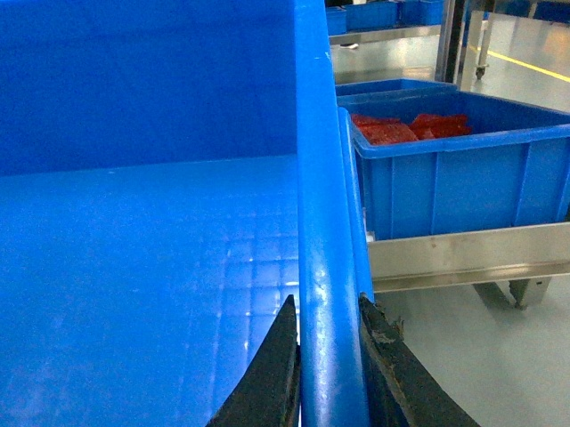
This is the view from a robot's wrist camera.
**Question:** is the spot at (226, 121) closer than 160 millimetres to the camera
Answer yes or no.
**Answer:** No

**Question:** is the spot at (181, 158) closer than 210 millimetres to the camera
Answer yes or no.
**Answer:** No

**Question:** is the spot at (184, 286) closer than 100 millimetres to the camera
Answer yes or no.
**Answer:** No

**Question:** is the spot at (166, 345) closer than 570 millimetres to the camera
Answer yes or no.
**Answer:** Yes

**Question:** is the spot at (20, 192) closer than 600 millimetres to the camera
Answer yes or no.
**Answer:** Yes

